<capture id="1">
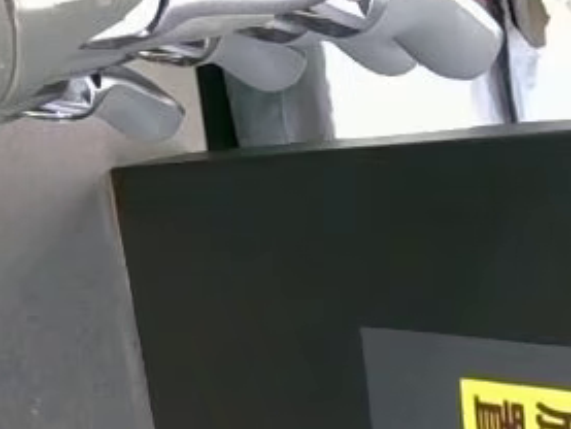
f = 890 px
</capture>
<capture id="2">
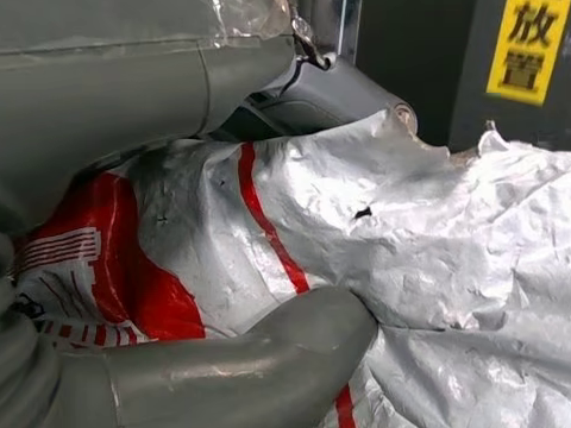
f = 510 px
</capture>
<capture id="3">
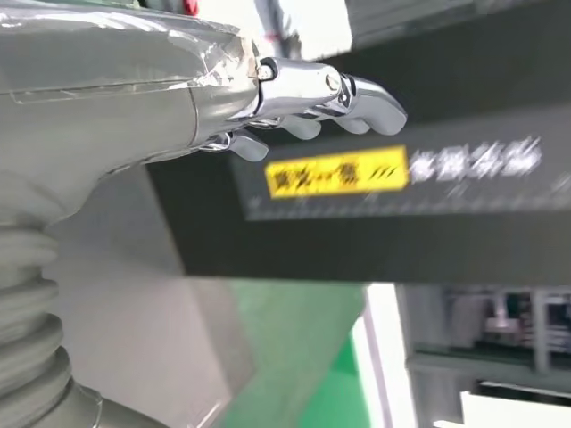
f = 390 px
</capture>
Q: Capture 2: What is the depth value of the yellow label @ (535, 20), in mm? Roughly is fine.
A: 170mm
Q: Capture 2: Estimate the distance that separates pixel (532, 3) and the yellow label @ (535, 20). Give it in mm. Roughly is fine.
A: 6mm
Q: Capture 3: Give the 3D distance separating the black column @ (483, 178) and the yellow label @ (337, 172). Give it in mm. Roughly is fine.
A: 83mm
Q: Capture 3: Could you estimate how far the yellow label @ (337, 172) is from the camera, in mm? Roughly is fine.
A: 235mm
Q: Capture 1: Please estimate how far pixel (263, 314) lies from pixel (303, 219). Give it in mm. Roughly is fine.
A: 34mm
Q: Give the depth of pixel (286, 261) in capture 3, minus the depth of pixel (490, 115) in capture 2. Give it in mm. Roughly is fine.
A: 95mm
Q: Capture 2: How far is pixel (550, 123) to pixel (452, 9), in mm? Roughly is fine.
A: 56mm
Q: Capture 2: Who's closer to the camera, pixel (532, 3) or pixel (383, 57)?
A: pixel (532, 3)
